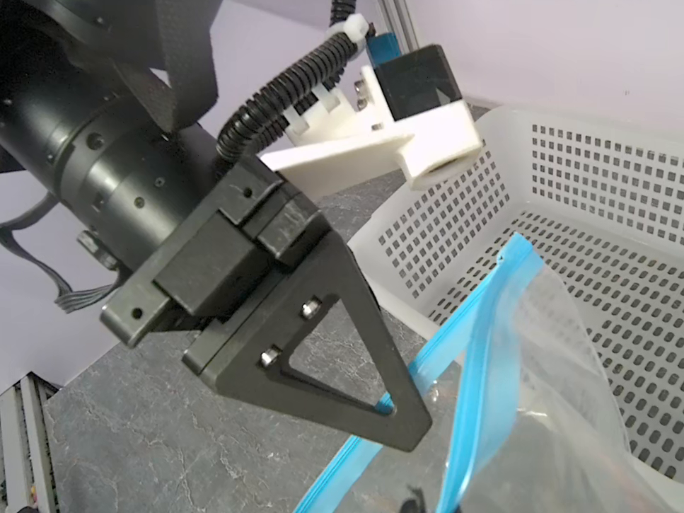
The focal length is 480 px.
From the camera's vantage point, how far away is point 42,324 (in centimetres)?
72.9

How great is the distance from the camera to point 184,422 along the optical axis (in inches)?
21.64

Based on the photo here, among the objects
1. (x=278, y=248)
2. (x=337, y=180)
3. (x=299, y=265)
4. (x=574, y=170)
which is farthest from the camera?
(x=574, y=170)

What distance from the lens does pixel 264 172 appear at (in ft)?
0.506

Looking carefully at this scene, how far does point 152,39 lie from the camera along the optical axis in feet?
0.564

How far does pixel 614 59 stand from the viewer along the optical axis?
51.6cm

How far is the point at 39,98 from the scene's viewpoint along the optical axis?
0.188 metres

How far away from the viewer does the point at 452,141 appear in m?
0.183

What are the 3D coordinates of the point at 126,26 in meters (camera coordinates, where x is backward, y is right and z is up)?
(-0.168, -0.067, 0.069)

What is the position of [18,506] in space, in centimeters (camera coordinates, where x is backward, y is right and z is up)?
(-57.9, -33.5, -24.9)

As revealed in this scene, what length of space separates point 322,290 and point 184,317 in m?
0.045

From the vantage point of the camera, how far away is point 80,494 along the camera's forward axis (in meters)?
0.550

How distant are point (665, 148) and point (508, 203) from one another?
17.9 cm

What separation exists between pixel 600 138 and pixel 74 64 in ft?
1.338

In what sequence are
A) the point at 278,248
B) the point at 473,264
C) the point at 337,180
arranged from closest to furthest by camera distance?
1. the point at 278,248
2. the point at 337,180
3. the point at 473,264

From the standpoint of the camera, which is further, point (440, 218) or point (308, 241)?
point (440, 218)

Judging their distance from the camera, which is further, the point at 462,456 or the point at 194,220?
the point at 194,220

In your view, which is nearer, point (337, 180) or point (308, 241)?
point (308, 241)

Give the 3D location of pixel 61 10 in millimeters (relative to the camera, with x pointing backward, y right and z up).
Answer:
(-164, -84, 71)

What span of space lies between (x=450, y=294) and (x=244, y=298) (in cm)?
34.7

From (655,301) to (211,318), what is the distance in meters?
0.378

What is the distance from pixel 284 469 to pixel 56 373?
1.527 feet

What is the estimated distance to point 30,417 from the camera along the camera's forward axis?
0.675 meters
